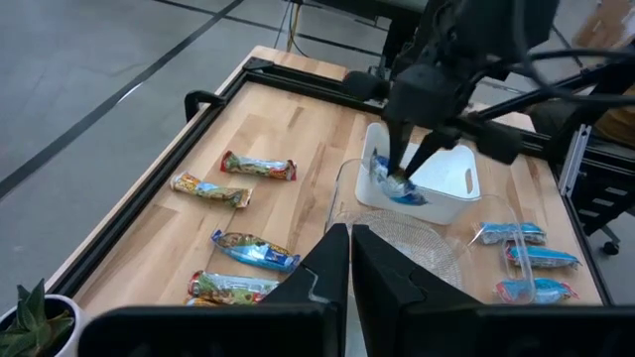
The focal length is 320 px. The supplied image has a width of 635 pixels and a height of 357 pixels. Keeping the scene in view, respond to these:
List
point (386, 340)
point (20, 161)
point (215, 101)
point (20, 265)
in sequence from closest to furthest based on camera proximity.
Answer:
point (386, 340) → point (215, 101) → point (20, 265) → point (20, 161)

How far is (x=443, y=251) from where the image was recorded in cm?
51.3

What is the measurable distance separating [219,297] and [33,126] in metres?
1.986

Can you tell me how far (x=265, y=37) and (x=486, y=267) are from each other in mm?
2779

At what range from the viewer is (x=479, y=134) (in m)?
0.300

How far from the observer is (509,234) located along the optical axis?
0.535 m

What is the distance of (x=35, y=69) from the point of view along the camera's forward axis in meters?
2.028

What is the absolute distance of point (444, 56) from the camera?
294 mm

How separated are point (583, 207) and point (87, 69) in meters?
2.695

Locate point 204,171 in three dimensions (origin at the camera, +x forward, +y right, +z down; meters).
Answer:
(0.557, -0.200, -0.018)

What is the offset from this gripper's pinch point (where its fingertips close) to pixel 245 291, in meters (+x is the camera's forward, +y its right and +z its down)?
(0.297, -0.105, 0.120)

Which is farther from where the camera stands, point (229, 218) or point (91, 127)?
point (91, 127)

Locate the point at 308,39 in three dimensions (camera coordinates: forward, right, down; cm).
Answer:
(290.7, -11.1, -129.4)

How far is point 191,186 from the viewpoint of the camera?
510 mm

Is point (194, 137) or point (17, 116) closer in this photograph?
point (194, 137)

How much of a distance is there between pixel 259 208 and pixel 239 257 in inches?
3.73

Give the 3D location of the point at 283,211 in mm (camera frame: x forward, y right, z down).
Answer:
(523, -60, 49)

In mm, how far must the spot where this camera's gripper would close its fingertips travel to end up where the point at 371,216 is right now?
436

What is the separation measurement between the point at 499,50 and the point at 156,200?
1.603 feet

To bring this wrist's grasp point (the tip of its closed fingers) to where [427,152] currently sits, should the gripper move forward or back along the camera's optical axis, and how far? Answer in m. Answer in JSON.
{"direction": "forward", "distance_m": 0.226}

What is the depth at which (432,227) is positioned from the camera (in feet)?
1.790

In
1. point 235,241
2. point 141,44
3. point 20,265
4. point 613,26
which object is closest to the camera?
point 235,241

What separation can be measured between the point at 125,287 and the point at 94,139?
1.666 m

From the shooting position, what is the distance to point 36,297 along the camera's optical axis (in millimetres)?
303

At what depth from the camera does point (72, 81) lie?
79.01 inches

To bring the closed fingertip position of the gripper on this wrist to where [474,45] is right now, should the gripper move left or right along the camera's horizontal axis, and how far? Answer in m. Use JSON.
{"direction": "right", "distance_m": 0.110}

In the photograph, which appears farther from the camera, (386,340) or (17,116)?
(17,116)
